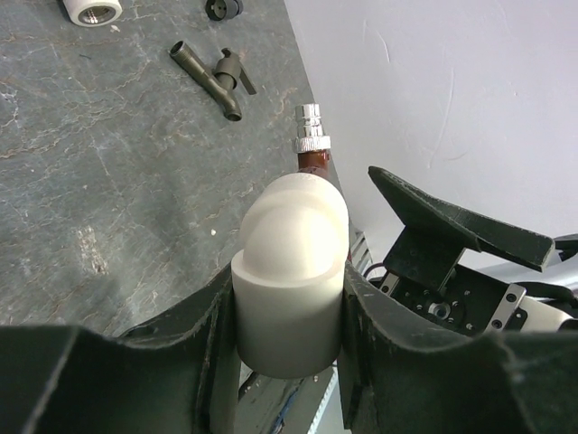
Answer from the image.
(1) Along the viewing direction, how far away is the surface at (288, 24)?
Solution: About 0.718 meters
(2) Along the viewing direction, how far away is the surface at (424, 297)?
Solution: About 0.260 meters
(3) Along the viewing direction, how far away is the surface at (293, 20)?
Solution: About 0.757 meters
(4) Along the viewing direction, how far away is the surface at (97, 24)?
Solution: About 0.281 meters
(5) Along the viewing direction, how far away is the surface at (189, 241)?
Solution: About 0.327 meters
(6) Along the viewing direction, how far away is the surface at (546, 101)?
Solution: About 0.640 meters
